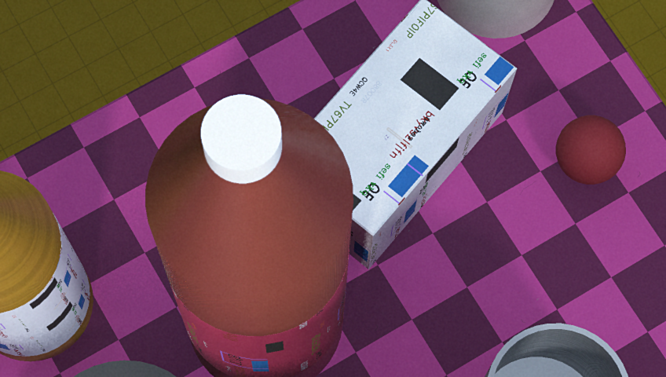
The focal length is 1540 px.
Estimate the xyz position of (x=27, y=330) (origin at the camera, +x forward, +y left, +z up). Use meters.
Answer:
(0.795, 0.157, -0.073)

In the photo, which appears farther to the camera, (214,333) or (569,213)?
(569,213)

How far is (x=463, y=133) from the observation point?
841 mm

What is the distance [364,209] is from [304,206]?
7.99 inches

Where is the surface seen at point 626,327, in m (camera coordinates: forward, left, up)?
(0.873, -0.166, -0.079)

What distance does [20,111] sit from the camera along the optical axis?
160.2 centimetres

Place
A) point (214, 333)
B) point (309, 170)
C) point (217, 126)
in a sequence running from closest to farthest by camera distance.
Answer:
point (217, 126)
point (309, 170)
point (214, 333)

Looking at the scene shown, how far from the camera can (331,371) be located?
0.863m

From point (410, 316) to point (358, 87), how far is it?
13.6cm

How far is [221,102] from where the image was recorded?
57.9cm

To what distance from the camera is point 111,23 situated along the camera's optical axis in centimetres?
163.3

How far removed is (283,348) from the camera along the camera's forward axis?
2.445 feet

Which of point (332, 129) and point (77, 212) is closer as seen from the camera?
point (332, 129)

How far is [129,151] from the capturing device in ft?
2.958

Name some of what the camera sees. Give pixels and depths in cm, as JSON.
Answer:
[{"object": "ball", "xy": [590, 149], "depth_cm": 86.4}]

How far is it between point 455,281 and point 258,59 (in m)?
0.178

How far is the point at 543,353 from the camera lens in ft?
2.799

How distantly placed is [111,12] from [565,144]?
864 millimetres
